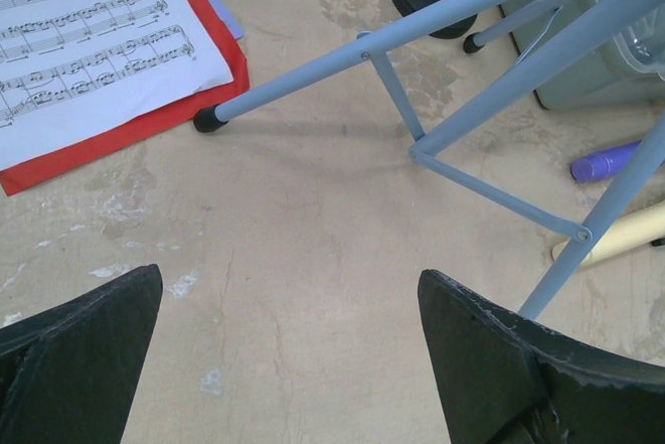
Counting only the direction the gripper points, the purple microphone is ahead of the jaw tips by twenty-five centimetres.
To be in line with the red folder, the fingertips should slide eighteen centimetres to the left.
The red folder has a depth from the camera of thirty centimetres.
From the viewpoint of this photo, the sheet music is thirty-two centimetres away.
